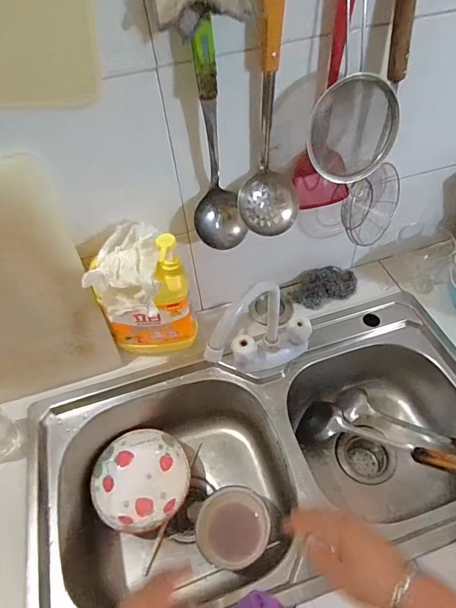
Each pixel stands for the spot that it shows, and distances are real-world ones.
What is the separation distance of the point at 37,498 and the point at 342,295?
0.625 metres

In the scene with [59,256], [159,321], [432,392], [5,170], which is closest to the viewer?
[5,170]

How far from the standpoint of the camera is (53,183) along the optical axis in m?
0.545

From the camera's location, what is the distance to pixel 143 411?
2.628 feet

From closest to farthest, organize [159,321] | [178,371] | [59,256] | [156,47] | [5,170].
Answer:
[156,47] < [5,170] < [59,256] < [159,321] < [178,371]

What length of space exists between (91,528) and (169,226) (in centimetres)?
52.1

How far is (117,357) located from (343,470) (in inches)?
18.53

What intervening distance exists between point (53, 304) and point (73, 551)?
1.220 ft

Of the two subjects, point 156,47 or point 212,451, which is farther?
point 212,451

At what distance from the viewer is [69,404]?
2.333 ft

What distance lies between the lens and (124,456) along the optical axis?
786 millimetres

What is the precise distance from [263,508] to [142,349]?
13.35 inches

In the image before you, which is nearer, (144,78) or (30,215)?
(144,78)

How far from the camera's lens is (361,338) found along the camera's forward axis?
77.3cm

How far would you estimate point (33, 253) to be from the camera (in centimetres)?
56.1

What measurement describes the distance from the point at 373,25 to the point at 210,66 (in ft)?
0.748

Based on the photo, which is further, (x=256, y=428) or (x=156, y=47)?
(x=256, y=428)

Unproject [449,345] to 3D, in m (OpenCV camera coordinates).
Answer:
(0.391, 0.074, 0.712)

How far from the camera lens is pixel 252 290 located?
51.7cm

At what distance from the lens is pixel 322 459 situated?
76.8cm

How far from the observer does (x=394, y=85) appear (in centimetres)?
53.9

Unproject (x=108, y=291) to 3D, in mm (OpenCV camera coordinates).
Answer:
(-178, -19, 599)

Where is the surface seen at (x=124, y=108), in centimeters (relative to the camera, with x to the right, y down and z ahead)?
(-12.9, -24.5, 50.3)
